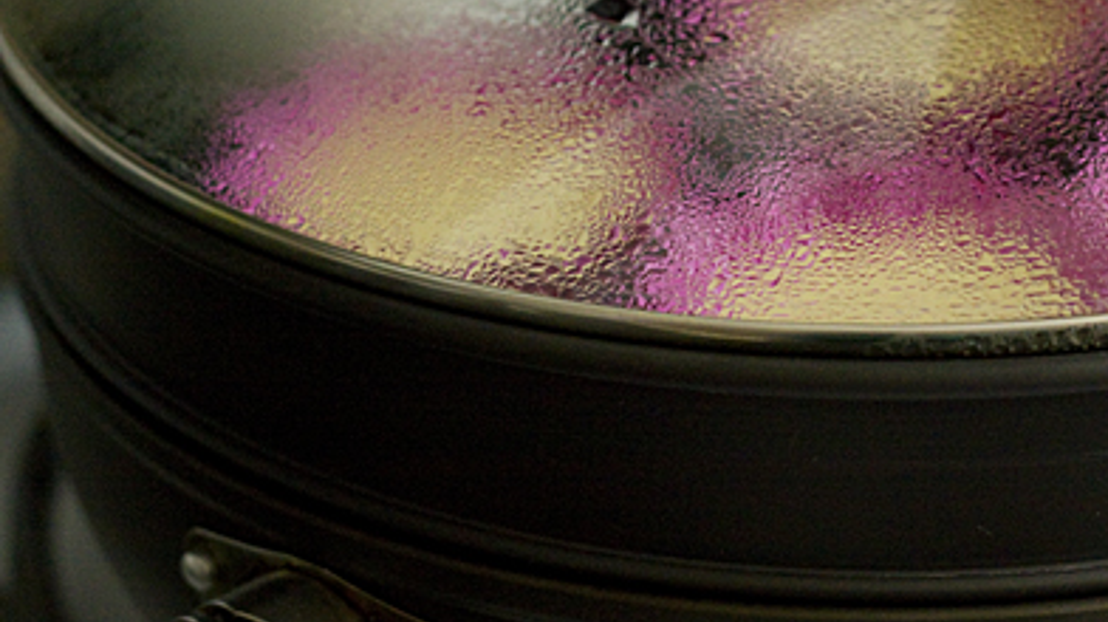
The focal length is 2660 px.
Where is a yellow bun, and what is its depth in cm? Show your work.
Location: (462, 179)
Endpoints: (264, 193), (659, 176)
Size in the image = √((659 - 264)² + (193 - 176)²) = 395 px
True size ≈ 6.2 cm
Depth = focal length · true size / size in the image = 2660 · 6.2 / 395 = 41.8 cm
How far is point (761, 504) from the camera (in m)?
0.40
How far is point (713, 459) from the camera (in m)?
0.40
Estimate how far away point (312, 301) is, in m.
0.40
